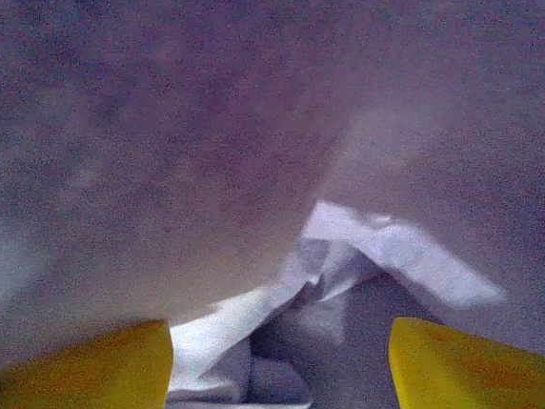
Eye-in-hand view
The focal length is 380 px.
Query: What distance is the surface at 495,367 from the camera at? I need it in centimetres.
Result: The camera is 7.0 cm from the surface at 495,367.
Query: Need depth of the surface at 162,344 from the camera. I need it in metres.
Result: 0.089 m or so.
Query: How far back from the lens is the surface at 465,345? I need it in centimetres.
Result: Looks like 7.5 cm.
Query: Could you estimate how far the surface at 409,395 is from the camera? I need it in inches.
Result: Looks like 3.3 in.
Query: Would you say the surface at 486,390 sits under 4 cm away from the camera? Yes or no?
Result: No.
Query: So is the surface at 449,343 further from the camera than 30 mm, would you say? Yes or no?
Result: Yes.
